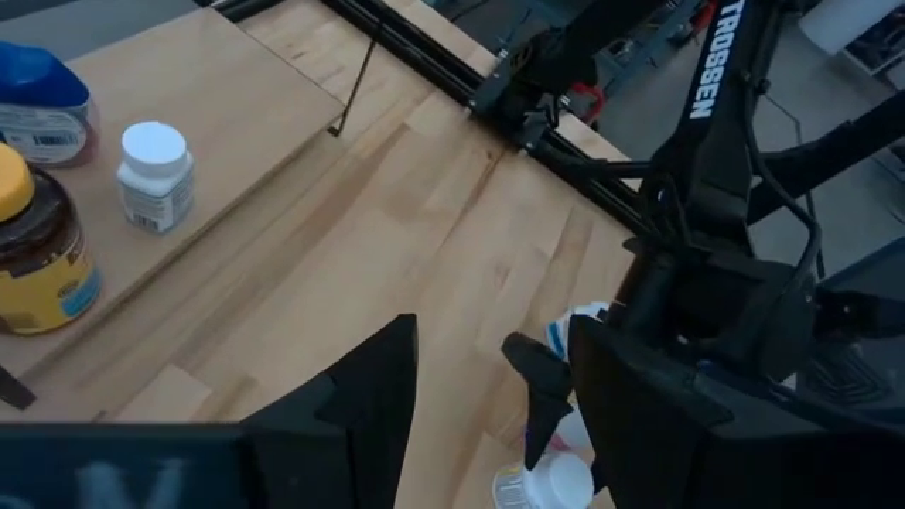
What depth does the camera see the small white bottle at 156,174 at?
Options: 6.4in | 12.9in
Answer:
12.9in
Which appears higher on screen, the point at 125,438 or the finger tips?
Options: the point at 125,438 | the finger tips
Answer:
the finger tips
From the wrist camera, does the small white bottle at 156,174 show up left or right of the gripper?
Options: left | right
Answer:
left
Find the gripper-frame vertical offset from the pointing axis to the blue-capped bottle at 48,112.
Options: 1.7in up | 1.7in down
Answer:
1.7in up
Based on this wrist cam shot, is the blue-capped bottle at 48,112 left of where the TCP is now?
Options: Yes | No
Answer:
Yes
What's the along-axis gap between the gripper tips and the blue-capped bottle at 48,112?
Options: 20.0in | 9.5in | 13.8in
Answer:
9.5in
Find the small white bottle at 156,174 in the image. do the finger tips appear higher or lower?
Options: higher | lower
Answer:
lower
